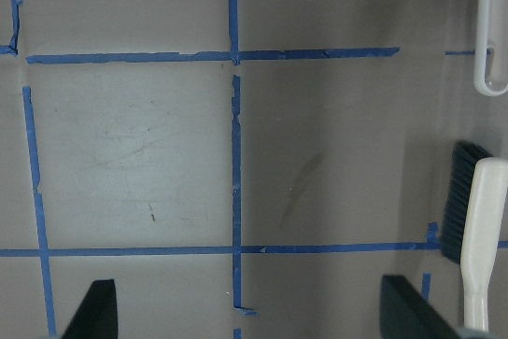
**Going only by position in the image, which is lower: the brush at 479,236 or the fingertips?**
In the image, the fingertips appear lower than the brush at 479,236.

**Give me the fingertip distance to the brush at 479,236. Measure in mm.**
428 mm in a straight line.

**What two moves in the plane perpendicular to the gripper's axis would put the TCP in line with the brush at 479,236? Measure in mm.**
You'd move 280 mm right and 91 mm down.

